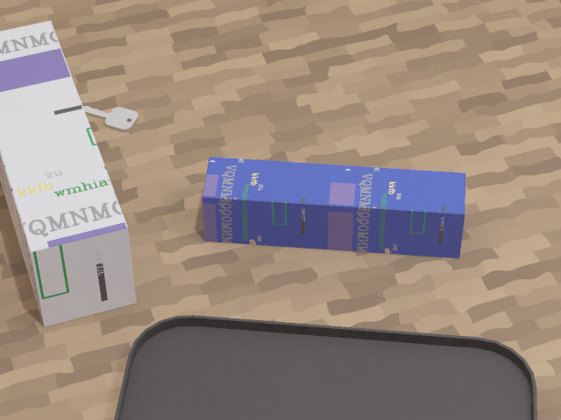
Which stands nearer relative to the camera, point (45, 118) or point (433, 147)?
point (45, 118)

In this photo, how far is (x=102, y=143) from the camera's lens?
111.4 cm

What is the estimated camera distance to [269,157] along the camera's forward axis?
110.4 centimetres

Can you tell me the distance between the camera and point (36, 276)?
0.956 metres

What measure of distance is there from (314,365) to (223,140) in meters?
0.223

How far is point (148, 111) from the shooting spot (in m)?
1.139

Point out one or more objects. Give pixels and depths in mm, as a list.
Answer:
- key (116, 118): 1128 mm

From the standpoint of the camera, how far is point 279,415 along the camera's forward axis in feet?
3.081

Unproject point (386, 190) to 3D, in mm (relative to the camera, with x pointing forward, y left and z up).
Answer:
(1016, -72, 13)

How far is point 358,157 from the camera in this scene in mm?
1103

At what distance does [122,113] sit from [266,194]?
0.173 m

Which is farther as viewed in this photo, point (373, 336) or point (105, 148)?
point (105, 148)

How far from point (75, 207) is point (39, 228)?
0.093ft

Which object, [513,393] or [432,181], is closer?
[513,393]

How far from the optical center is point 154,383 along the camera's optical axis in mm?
957

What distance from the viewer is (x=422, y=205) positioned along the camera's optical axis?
1006mm

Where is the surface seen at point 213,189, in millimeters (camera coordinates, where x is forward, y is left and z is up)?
(1017, 45, 14)

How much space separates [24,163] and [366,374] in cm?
26.5
